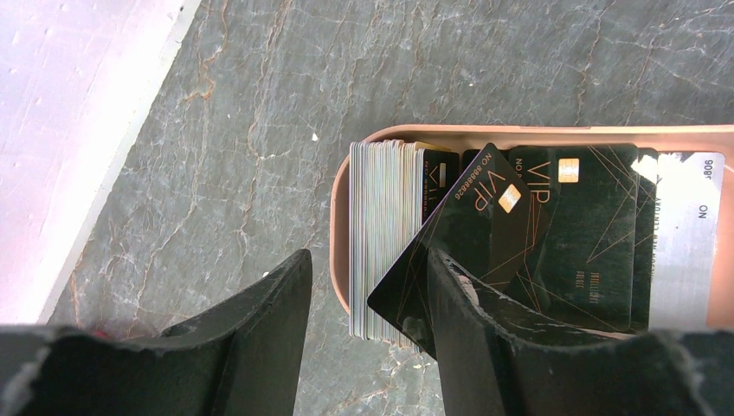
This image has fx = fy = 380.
From where this photo was taken, how far away is the tan tray @ (686,138) in centimetres? 15.8 cm
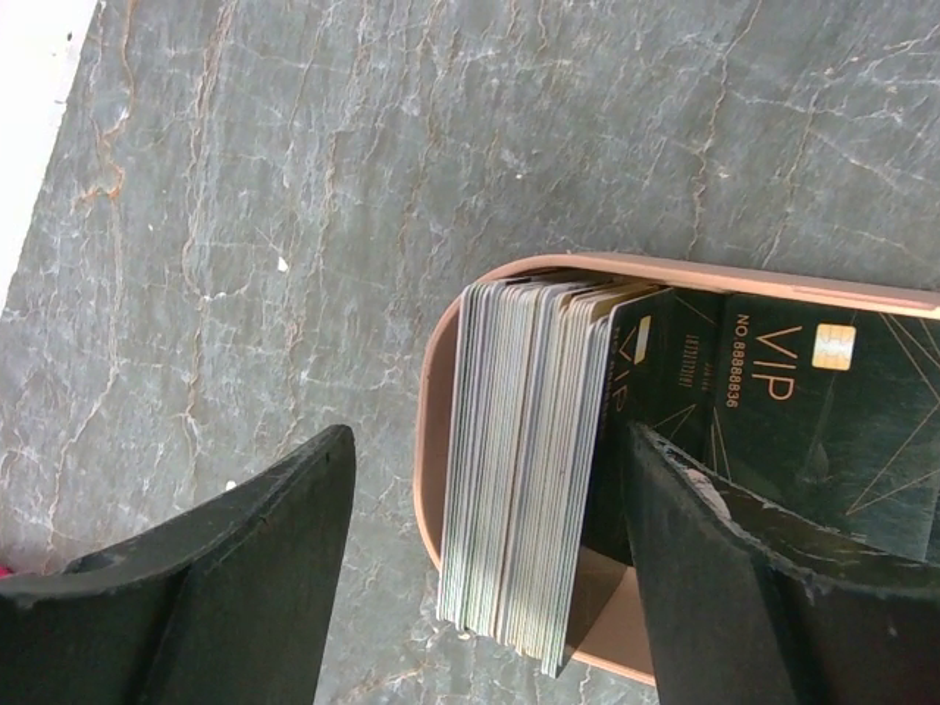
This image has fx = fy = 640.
From where this photo was taken, how far away is the tan tray @ (610,649) in centimetres? 16.1 cm
